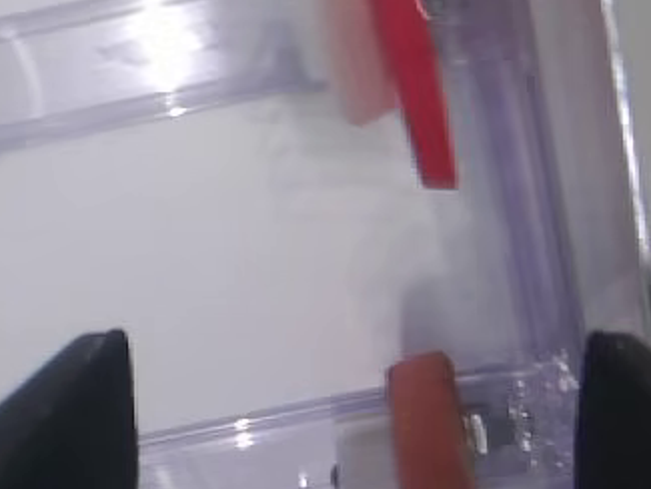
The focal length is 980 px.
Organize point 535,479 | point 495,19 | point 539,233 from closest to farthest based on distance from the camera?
point 495,19 < point 539,233 < point 535,479

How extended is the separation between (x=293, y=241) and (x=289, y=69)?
0.161 ft

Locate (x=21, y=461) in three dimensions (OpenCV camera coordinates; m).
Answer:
(-0.026, 0.019, 0.089)

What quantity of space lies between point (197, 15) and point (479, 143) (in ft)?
0.272

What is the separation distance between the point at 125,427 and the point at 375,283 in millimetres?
167

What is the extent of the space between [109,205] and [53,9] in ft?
0.181

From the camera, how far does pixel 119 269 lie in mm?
279

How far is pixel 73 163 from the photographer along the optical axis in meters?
0.267

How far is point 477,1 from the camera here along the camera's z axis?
248 millimetres

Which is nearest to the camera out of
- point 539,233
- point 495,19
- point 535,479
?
point 495,19

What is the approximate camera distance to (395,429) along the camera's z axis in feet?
0.731

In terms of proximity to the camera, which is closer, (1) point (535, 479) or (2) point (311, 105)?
(2) point (311, 105)

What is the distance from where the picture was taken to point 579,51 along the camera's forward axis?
0.827ft

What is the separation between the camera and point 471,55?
0.254 metres

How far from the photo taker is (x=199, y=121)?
0.861 feet

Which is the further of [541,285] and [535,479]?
[535,479]

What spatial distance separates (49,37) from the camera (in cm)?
25.4

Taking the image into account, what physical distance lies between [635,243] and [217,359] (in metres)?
0.123

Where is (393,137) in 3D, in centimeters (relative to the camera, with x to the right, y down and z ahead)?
(1.8, -2.9, 26.3)

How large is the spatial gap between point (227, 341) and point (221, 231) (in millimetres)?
34

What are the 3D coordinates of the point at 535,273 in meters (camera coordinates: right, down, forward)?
(0.059, 0.008, 0.278)

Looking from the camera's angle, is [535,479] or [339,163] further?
[535,479]

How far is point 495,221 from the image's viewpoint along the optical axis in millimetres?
272
